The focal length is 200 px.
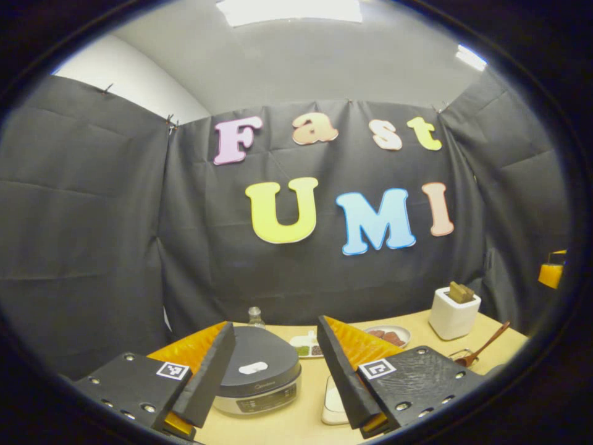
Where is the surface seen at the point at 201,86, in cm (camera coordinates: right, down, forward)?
(-128.5, -225.1, 195.3)

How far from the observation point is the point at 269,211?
35.27 inches

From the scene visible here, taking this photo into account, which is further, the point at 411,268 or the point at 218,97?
the point at 218,97

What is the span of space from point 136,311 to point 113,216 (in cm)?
53.7

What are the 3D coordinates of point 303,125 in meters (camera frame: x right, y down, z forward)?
(0.054, -0.626, 0.998)

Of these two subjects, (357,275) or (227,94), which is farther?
(227,94)

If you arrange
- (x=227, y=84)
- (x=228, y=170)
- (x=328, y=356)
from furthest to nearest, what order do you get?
(x=227, y=84)
(x=228, y=170)
(x=328, y=356)

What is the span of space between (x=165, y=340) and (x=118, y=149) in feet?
3.975

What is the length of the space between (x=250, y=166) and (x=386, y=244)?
79.7 cm

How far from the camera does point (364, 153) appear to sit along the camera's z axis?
0.933 meters

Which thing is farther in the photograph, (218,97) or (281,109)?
(218,97)

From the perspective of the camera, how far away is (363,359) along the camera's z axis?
81 millimetres

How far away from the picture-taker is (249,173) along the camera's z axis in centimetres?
95.1

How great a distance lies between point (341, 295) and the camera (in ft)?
2.698

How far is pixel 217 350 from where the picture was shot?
3.65 inches

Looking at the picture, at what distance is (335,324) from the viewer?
0.134 m

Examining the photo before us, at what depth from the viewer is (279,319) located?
82.5cm

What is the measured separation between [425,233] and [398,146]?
0.546 metres

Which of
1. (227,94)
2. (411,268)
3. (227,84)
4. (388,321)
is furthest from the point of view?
(227,94)

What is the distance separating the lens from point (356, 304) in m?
0.809

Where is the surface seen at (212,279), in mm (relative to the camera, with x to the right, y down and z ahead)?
(-410, 319, 872)

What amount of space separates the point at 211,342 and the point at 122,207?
3.286 feet

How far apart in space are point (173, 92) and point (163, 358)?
287.6cm
